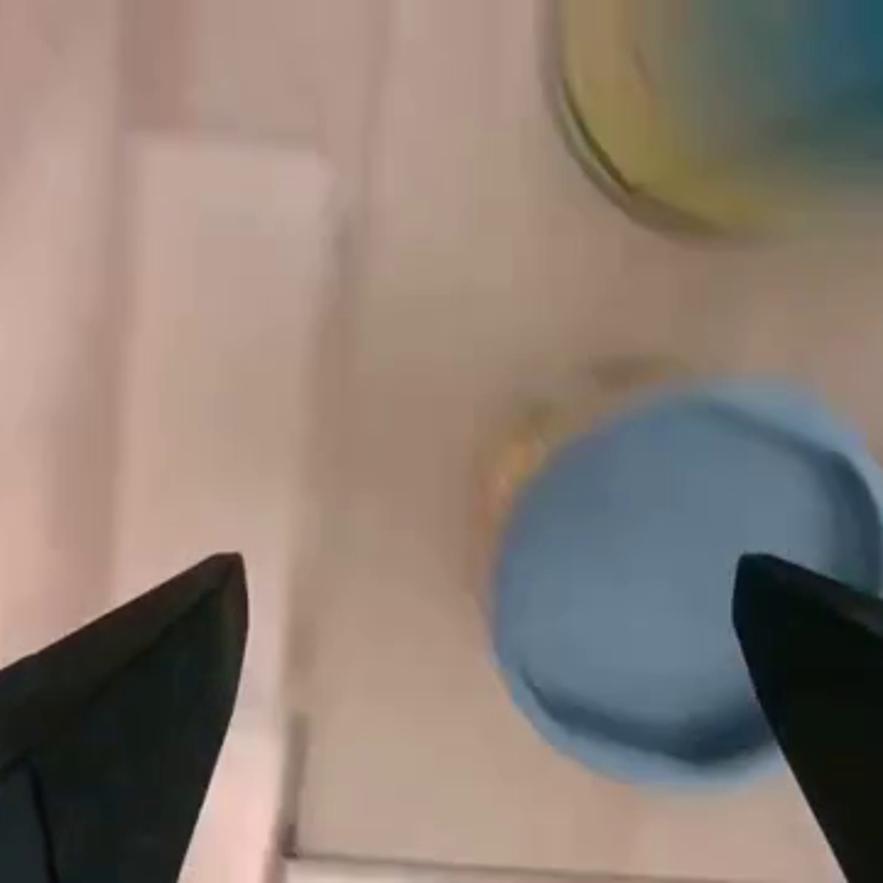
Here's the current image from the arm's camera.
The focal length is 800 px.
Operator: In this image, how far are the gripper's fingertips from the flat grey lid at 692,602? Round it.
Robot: 2 inches
